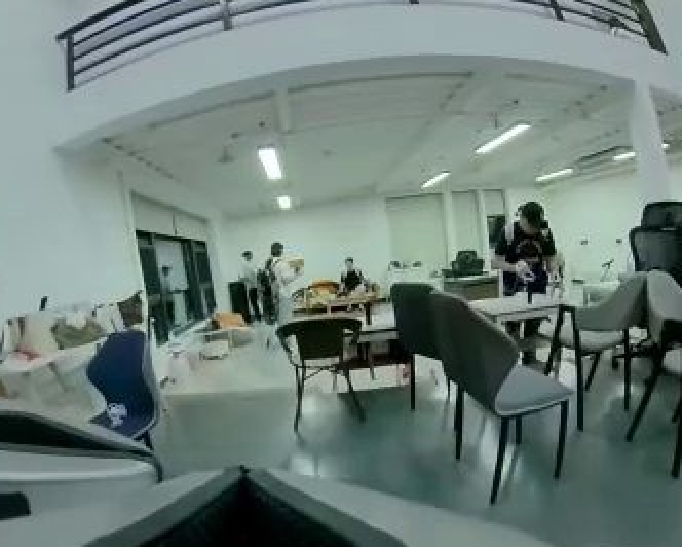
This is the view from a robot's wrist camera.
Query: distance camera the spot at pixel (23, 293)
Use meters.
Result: 1.482m
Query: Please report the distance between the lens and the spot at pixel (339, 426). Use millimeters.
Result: 1862mm
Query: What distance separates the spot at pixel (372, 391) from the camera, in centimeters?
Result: 235.1cm
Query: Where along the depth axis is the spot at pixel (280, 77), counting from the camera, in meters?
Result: 2.231m
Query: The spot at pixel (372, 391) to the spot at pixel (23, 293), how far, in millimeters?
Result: 2794mm
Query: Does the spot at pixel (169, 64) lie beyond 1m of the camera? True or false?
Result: true
